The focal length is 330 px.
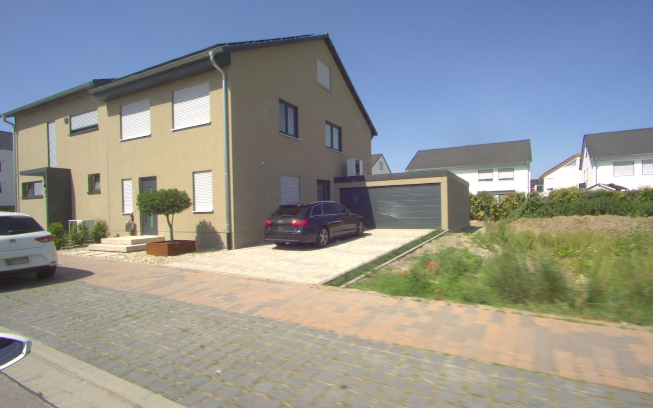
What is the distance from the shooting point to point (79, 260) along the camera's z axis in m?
9.31

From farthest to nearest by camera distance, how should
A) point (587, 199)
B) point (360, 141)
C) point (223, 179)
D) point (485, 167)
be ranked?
1. point (485, 167)
2. point (587, 199)
3. point (360, 141)
4. point (223, 179)

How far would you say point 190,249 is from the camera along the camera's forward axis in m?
10.4

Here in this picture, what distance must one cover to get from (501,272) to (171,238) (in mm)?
9101

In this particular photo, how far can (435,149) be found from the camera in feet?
159

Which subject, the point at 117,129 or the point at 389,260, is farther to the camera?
the point at 117,129

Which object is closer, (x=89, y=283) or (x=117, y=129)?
(x=89, y=283)

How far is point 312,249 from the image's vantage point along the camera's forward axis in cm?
1037

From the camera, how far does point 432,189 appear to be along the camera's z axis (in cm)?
1498

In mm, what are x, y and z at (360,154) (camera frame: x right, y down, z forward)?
(2036, -3232, 20325)

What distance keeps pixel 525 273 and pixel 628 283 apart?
1648 millimetres

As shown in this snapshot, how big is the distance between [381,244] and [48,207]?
1660 cm

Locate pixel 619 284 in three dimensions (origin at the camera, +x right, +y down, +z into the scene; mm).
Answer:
(4210, 1025, 4798)

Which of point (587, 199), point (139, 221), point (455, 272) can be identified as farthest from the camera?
point (587, 199)

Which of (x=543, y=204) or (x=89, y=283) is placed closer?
(x=89, y=283)

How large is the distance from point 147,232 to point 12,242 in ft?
22.8

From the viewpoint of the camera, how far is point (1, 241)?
248 inches

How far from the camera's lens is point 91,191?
1476cm

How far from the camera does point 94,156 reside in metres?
14.6

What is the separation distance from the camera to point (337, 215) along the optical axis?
11592 millimetres

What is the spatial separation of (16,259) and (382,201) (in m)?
13.0

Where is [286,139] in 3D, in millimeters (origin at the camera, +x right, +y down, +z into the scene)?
(-1619, -2726, 13462)

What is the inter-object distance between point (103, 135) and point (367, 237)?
39.0ft
